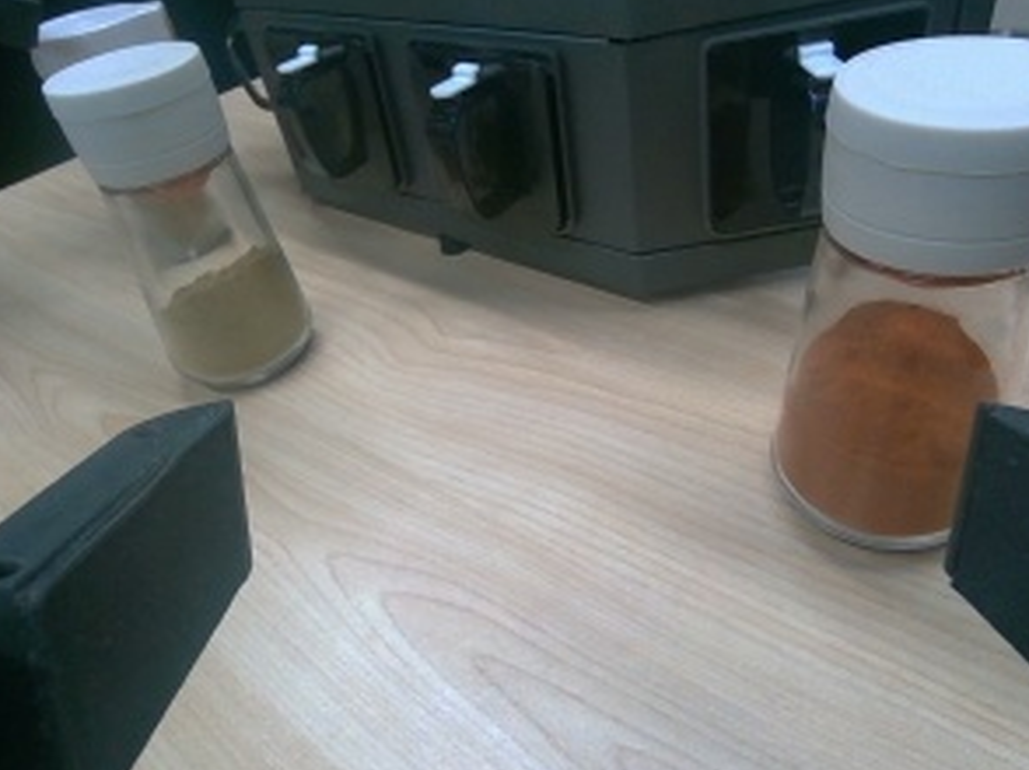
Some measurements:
[request] From this view, does the white lid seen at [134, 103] appear narrower than 40 millimetres? Return JSON.
[reply] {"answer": false}
[request] Is the white lid closer to the camera than the brown-powder jar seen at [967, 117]? Answer closer if so, farther if not. Return JSON.
[reply] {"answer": "farther"}
[request] relative to the white lid, is the brown-powder jar left or right in the picture? Return JSON.
[reply] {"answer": "right"}
